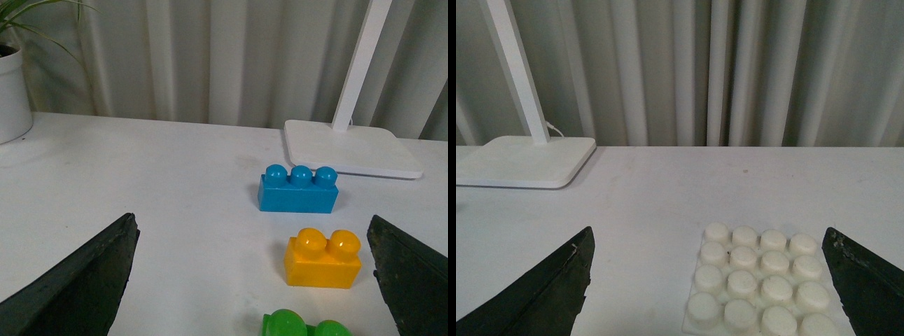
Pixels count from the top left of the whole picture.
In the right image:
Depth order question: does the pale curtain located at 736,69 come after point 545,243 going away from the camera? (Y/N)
Y
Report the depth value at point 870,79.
Looking through the camera, point 870,79 is about 20.7 inches away.
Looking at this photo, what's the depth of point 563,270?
Point 563,270 has a depth from the camera of 3.0 inches.
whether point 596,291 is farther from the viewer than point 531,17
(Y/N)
N
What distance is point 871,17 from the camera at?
In camera coordinates, point 871,17 has a depth of 18.5 inches.
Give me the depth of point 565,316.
Measured from the camera, point 565,316 is 3.1 inches away.
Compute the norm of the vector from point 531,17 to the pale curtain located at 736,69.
A string stretched from point 531,17 to the pale curtain located at 736,69 would measure 15.4 inches.
